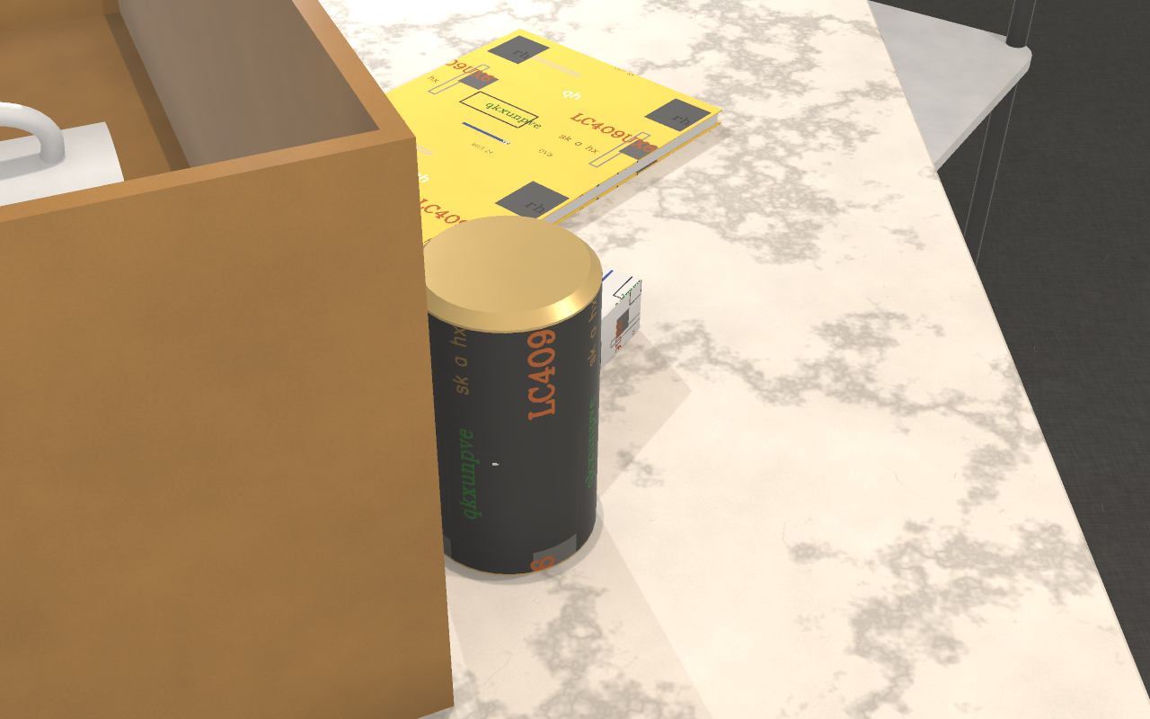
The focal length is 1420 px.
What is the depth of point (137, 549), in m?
0.386
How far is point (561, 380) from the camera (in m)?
0.475
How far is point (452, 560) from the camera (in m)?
0.531
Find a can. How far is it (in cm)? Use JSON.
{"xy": [515, 390], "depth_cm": 47.0}
